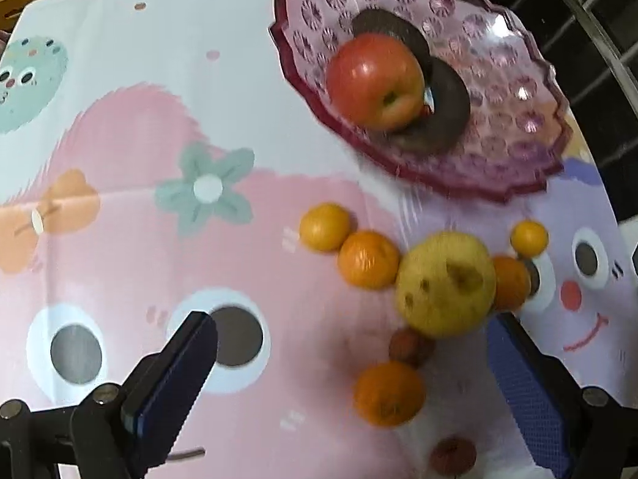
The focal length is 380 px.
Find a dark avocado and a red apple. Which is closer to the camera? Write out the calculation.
Dark avocado: at (370, 20), depth ≈ 29.7 cm
Red apple: at (374, 78), depth ≈ 22.5 cm
Comparison: 22.5 < 29.7
Answer: red apple
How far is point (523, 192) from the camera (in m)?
0.247
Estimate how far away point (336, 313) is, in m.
0.250
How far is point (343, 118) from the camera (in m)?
0.241
